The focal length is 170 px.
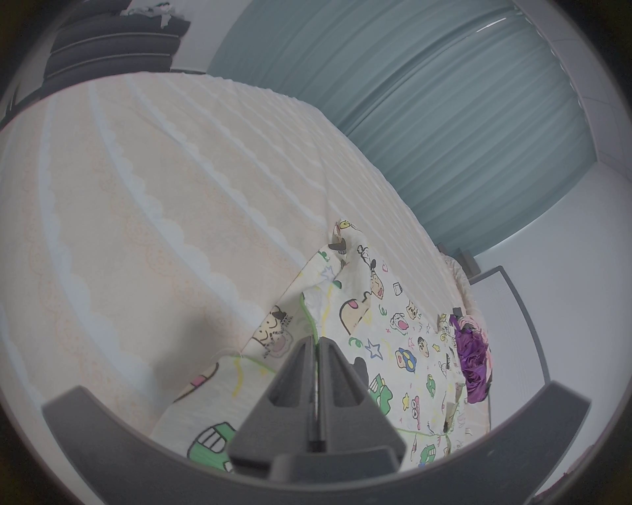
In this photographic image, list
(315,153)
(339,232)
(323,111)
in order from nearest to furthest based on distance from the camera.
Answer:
(339,232), (315,153), (323,111)

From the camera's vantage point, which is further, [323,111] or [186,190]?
[323,111]

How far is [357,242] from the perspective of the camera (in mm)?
213

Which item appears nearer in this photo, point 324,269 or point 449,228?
point 324,269

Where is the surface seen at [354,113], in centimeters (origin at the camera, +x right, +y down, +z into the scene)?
(29.4, -105.6, 106.1)

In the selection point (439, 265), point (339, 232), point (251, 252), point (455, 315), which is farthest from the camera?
point (439, 265)

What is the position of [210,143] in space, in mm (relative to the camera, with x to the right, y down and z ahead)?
(-134, -141, 176)

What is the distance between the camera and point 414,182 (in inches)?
48.27

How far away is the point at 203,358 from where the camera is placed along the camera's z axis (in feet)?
0.271

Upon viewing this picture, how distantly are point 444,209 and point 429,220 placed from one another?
0.542 feet

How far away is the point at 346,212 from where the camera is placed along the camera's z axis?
322 mm

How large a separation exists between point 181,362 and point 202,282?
54mm

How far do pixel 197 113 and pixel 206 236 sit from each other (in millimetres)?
230

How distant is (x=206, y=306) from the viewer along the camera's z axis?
0.101 metres

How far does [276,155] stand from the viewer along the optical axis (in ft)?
0.861

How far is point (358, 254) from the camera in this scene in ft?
0.658

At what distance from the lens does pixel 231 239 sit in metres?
0.139

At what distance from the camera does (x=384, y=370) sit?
0.541 feet

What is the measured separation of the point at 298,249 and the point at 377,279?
140 millimetres

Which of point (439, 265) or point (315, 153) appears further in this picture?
point (439, 265)

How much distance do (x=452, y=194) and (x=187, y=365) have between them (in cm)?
173.8

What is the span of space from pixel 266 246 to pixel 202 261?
6.2cm

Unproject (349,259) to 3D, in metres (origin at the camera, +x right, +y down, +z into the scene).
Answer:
(0.041, 0.008, 0.204)
